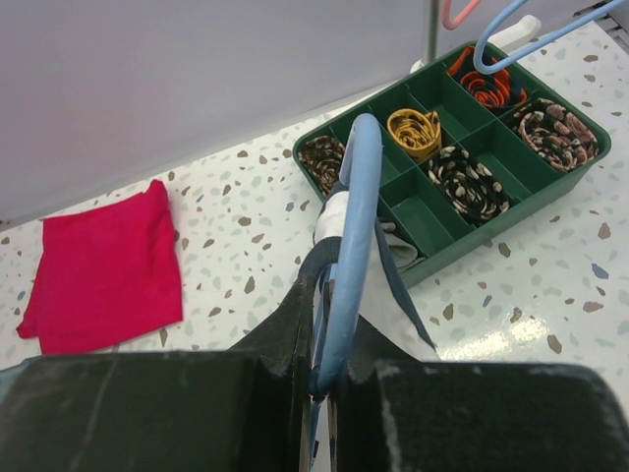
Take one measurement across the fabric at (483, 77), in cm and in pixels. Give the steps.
Physical size ≈ 10.3 cm
Edge pixels: (460, 55), (514, 106)
Apparent size = √((514 - 460)² + (106 - 55)²) = 74 px
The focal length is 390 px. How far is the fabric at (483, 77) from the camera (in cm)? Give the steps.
Depth = focal length × physical size / apparent size = 390 × 10.3 / 74 = 54.3 cm
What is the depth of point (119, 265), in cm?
57.6
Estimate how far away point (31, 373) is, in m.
0.03
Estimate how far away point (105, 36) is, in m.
0.48
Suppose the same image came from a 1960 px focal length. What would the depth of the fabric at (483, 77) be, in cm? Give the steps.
Depth = focal length × physical size / apparent size = 1960 × 10.3 / 74 = 272.8 cm
